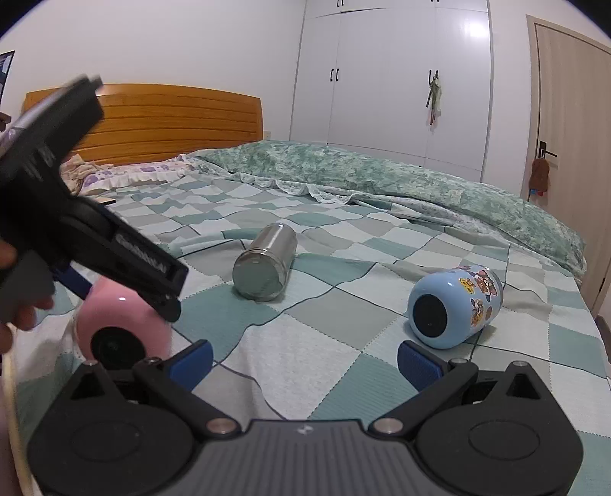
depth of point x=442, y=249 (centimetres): 57
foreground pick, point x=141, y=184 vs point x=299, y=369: point x=299, y=369
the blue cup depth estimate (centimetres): 24
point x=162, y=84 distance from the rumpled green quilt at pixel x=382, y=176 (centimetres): 145
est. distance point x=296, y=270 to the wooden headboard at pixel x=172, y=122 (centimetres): 162
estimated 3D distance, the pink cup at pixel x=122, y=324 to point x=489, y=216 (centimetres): 85
